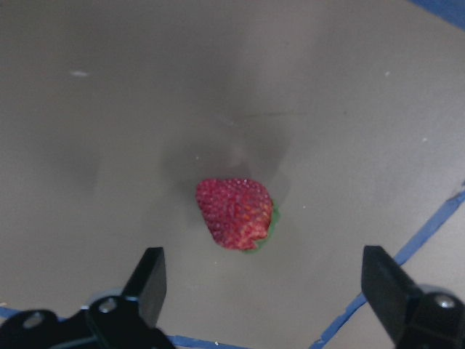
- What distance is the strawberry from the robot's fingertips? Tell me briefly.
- About 28 millimetres straight-line.
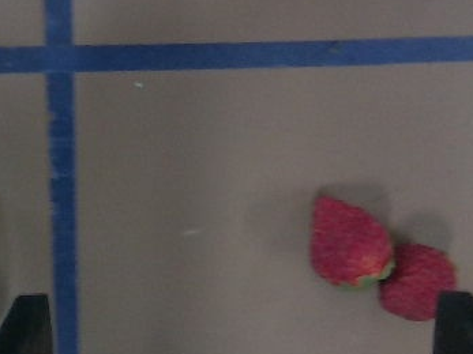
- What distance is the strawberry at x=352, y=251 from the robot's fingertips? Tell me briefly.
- About 102 millimetres straight-line.
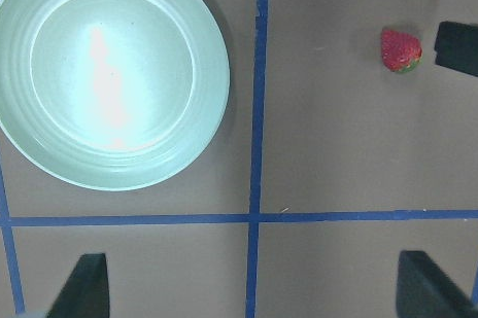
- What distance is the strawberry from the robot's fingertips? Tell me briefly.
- About 290 millimetres straight-line.
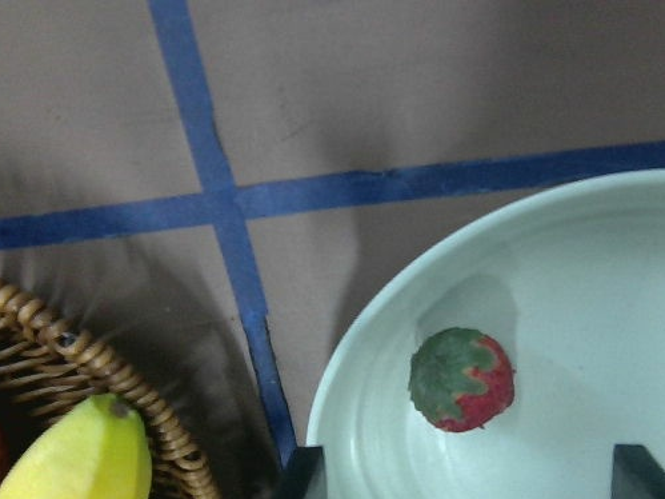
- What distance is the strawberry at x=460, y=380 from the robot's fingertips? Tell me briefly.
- About 27 millimetres straight-line.
